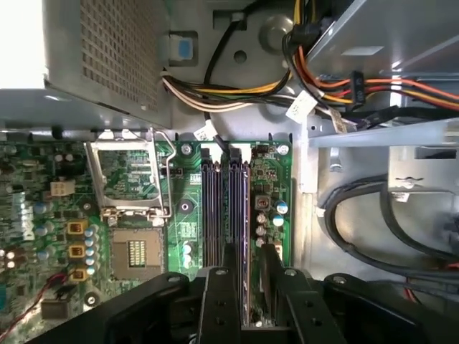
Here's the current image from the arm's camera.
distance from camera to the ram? About 20.0 centimeters.
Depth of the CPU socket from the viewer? About 21.6 centimeters from the camera.
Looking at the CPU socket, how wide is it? Close to 3.8 centimeters.
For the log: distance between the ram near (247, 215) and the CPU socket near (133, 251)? About 9.2 centimeters.
